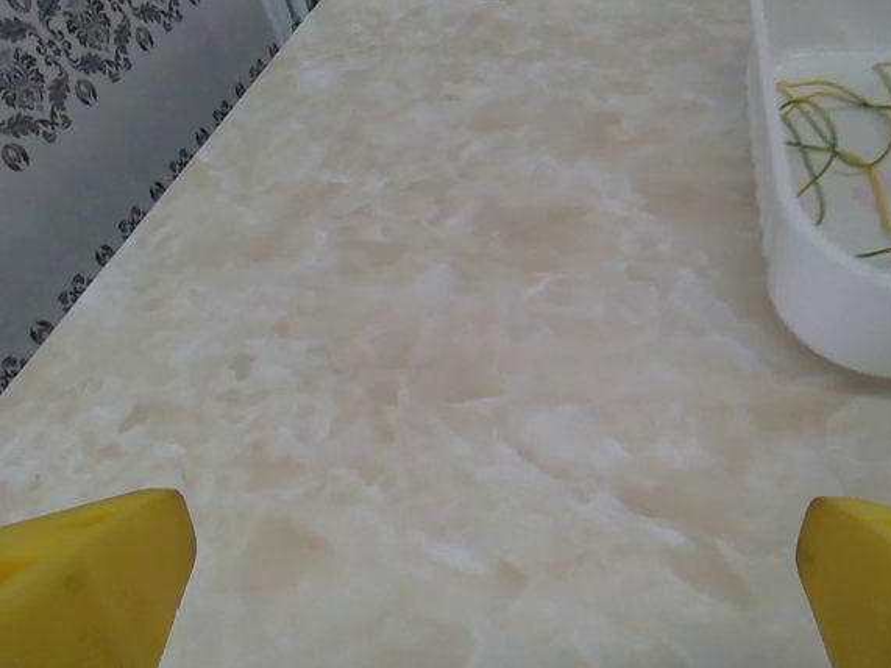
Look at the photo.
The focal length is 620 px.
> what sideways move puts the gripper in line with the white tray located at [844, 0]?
That's 0.190 metres to the right.
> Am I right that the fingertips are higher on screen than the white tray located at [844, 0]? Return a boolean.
False.
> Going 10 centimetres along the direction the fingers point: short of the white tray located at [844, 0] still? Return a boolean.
true
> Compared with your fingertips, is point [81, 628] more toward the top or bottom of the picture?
Point [81, 628] is closer to the bottom edge than the fingertips.
